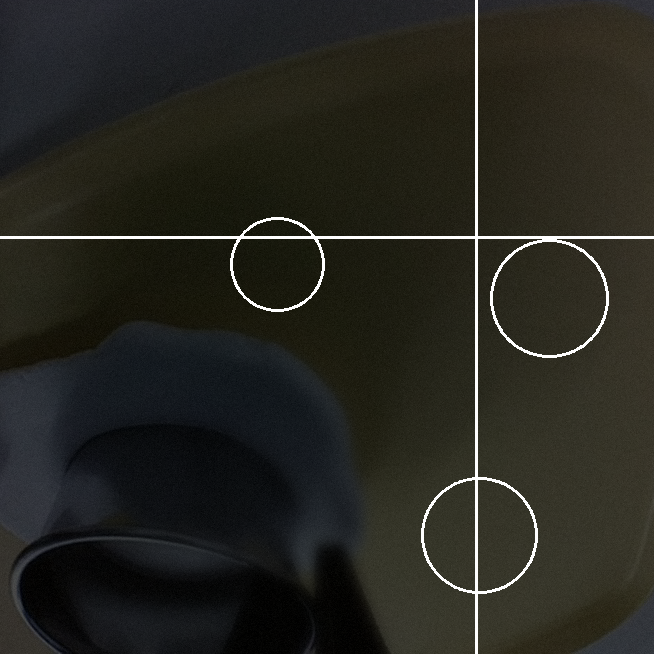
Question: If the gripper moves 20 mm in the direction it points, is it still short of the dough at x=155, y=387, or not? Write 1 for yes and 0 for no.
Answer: 0

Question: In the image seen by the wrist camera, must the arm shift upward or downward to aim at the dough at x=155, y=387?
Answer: up

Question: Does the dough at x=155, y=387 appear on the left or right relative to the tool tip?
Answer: left

